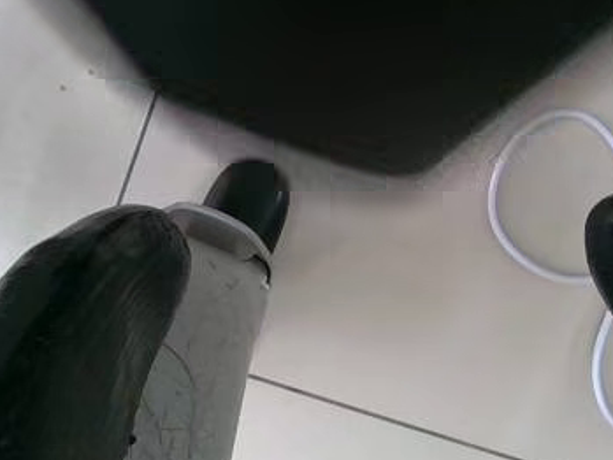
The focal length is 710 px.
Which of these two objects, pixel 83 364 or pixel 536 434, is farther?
pixel 536 434

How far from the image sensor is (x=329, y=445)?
0.66 metres

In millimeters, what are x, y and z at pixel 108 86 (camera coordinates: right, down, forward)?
(-170, -124, 605)

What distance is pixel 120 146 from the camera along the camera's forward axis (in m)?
0.61

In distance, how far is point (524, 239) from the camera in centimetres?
63.8

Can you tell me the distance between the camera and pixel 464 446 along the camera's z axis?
672mm

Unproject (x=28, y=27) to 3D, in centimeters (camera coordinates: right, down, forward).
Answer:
(-23.6, -17.3, 59.4)

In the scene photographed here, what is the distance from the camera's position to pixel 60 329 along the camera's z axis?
0.07 metres

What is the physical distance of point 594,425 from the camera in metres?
0.67

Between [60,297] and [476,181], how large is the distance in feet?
1.94

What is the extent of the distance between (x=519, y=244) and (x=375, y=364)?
0.555 ft

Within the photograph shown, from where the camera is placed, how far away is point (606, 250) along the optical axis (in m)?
0.10

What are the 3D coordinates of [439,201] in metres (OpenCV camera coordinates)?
(0.121, -0.027, 0.634)

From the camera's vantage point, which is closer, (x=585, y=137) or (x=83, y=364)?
(x=83, y=364)

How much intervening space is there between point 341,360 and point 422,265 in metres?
0.11

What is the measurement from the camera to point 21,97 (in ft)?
1.97

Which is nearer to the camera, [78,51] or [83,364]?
[83,364]

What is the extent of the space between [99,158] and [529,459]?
476 millimetres

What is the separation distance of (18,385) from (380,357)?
23.80 inches

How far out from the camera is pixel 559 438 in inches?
26.48

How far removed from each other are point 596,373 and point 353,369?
0.23m
